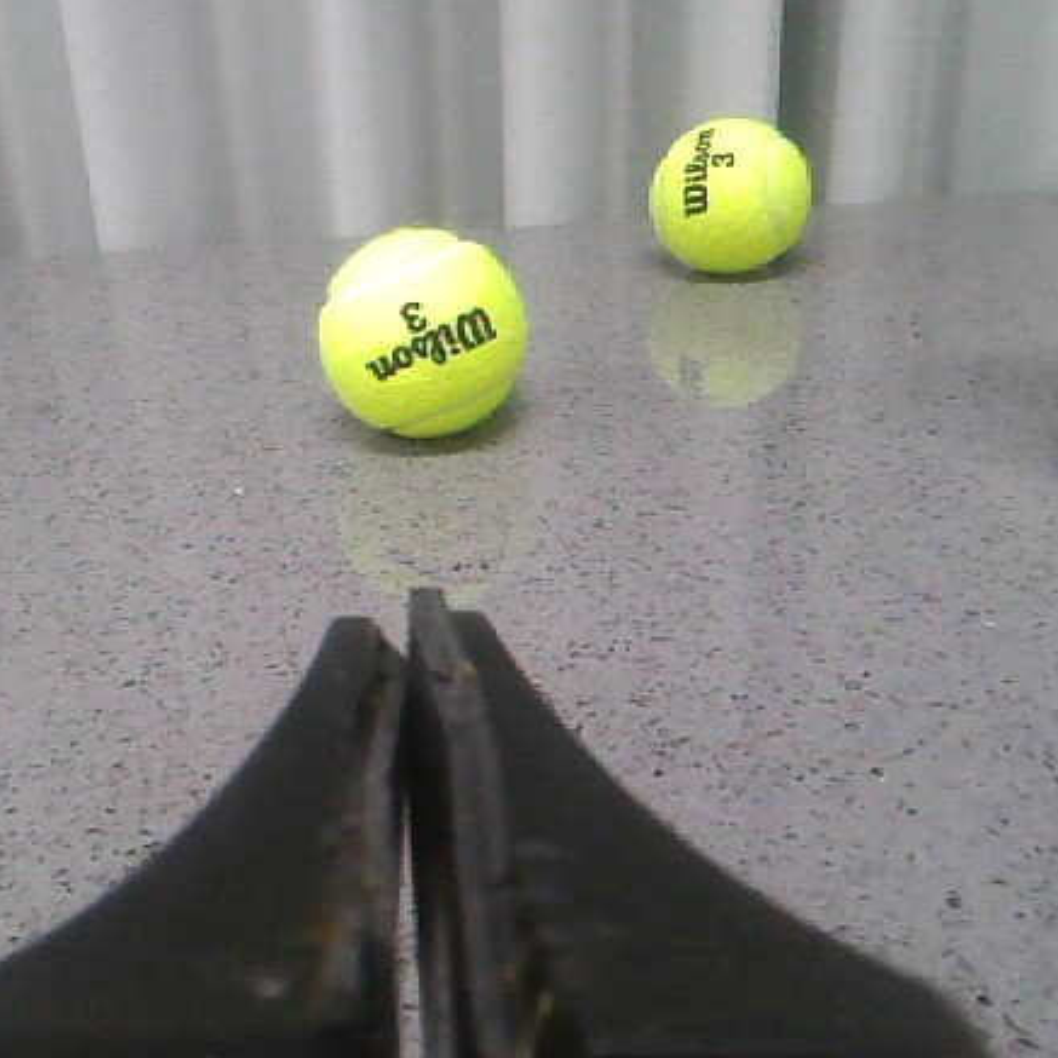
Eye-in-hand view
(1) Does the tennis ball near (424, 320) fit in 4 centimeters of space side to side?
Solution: Nope
